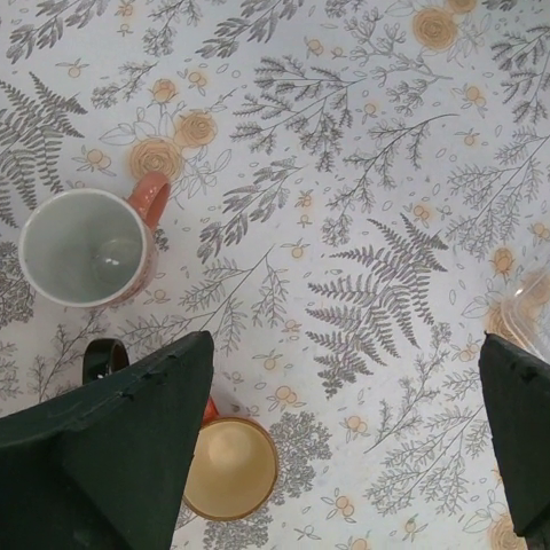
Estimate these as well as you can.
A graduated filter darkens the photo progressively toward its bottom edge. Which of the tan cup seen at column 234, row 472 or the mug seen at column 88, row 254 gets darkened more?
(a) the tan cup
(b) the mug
(a)
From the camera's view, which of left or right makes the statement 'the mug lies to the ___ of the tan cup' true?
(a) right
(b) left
(b)
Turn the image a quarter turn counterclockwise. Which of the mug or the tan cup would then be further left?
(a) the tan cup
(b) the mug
(b)
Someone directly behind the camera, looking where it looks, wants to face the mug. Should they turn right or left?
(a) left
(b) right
(a)
